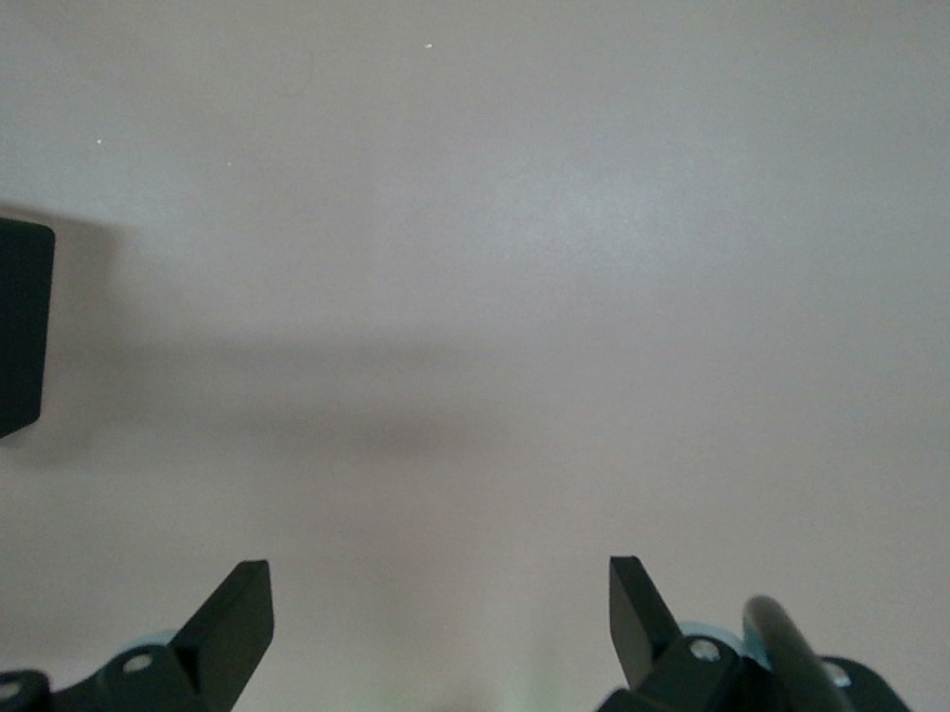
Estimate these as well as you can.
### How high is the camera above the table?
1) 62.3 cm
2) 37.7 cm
1)

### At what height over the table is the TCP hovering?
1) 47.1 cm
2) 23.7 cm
1)

